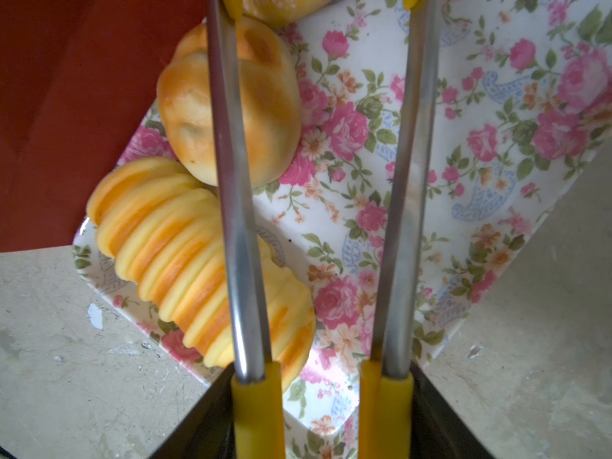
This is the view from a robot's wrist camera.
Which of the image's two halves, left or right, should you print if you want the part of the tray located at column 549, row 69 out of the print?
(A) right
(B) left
B
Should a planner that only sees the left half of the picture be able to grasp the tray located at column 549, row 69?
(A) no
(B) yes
A
